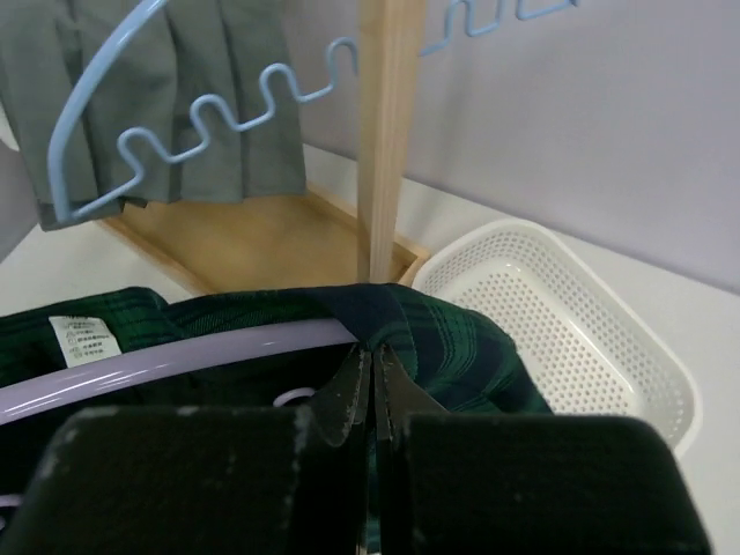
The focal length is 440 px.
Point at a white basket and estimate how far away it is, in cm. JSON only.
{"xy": [594, 361], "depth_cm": 60.7}
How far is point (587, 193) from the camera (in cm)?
65.5
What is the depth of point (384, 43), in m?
0.234
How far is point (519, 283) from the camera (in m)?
0.661
